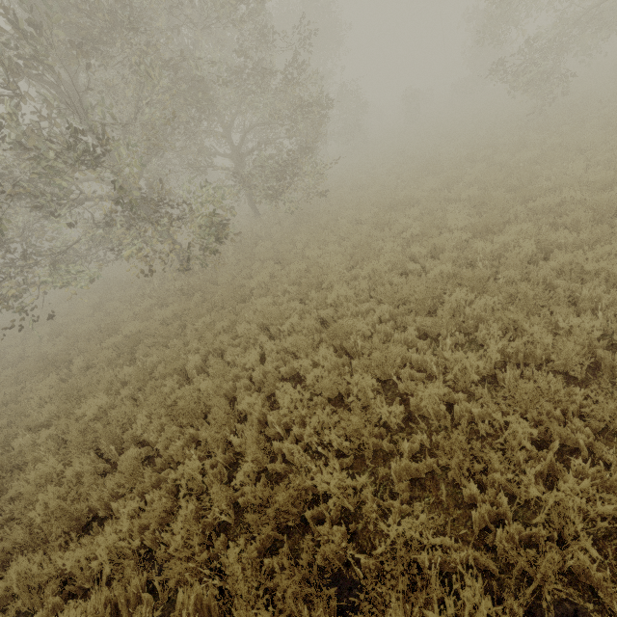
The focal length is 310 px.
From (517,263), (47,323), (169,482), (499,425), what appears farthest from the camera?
(47,323)

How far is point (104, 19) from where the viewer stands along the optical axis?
25.4 ft

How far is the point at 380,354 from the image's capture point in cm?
513

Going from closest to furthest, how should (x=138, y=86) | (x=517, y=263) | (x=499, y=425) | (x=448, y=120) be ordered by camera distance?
1. (x=499, y=425)
2. (x=517, y=263)
3. (x=138, y=86)
4. (x=448, y=120)

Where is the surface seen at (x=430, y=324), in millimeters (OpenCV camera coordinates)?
(2279, 297, 5766)

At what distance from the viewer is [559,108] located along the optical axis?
15.0m

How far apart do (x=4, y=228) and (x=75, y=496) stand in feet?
19.9

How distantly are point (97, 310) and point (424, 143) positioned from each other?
793 inches

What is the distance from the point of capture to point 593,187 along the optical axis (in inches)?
305

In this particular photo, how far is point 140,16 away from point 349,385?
1164 centimetres

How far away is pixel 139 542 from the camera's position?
4.15 metres

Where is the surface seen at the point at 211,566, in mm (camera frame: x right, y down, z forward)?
(-1152, 3066, 3668)

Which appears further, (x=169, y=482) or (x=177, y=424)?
(x=177, y=424)

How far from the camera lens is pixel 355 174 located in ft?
63.5

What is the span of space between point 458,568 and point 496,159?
48.1ft

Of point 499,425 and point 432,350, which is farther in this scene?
point 432,350

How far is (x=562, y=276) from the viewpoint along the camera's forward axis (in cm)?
588

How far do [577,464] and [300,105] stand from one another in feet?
46.3

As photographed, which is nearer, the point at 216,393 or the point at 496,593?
the point at 496,593

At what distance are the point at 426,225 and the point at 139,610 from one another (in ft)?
31.4

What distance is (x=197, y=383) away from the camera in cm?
717
